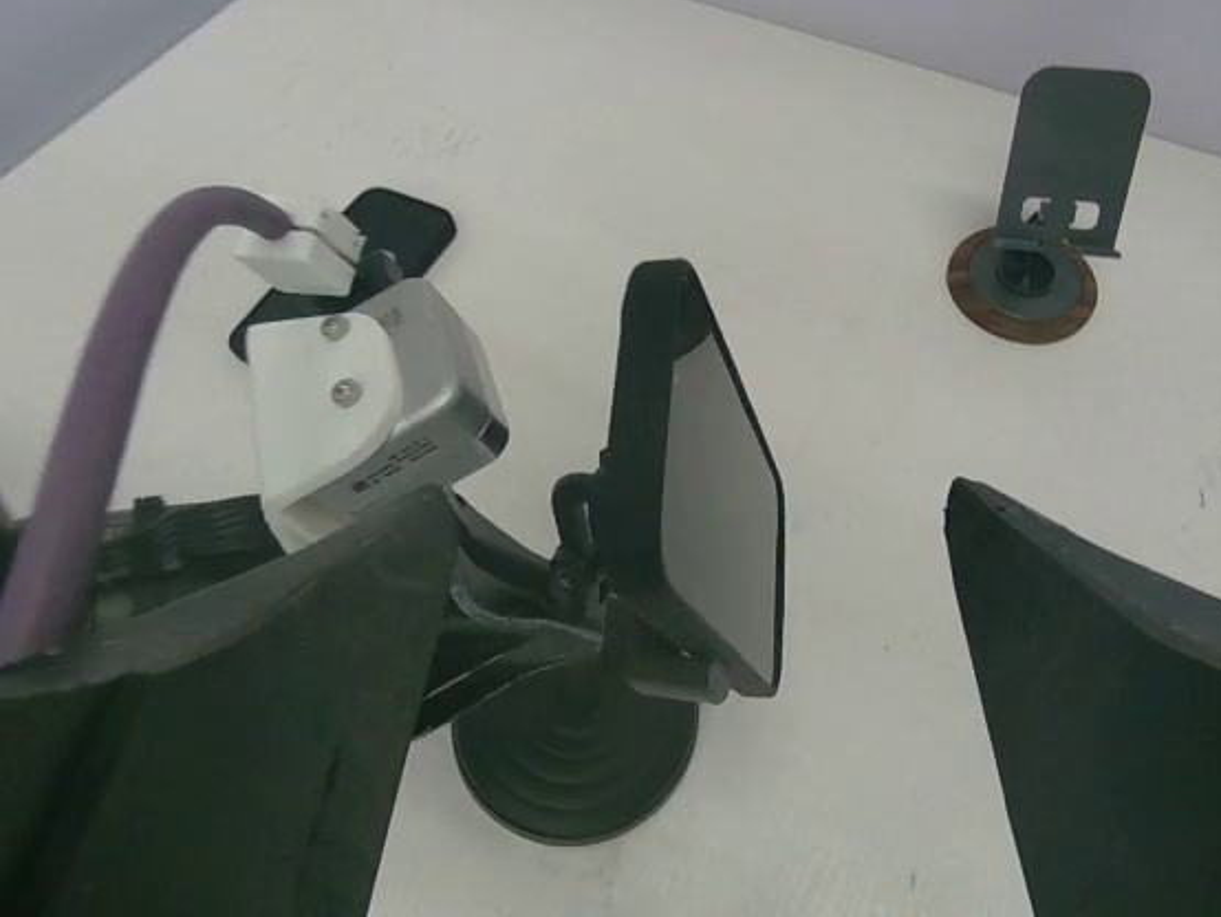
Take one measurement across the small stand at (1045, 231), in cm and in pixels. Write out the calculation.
True size ≈ 15.8 cm
Opposite edges: (1000, 337), (1114, 71)
Size in pixels = sqrt((1114 - 1000)^2 + (337 - 71)^2) = 289 px
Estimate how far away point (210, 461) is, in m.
0.480
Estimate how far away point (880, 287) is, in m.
0.548
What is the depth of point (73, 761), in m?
0.061
